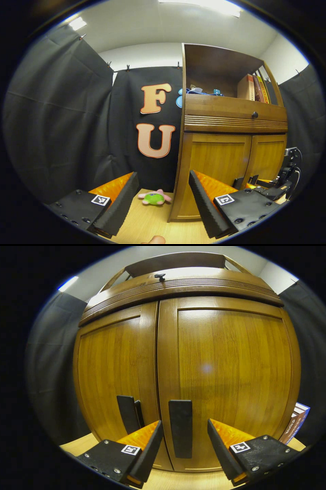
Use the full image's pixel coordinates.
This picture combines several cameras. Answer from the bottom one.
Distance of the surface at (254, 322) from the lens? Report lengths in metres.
0.120m

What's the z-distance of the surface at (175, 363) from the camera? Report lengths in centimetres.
16.9cm

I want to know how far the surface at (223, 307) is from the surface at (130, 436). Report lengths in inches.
9.7in

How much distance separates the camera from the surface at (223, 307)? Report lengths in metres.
0.135m

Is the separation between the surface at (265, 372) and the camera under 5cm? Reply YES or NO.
NO

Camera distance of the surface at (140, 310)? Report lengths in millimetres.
183mm

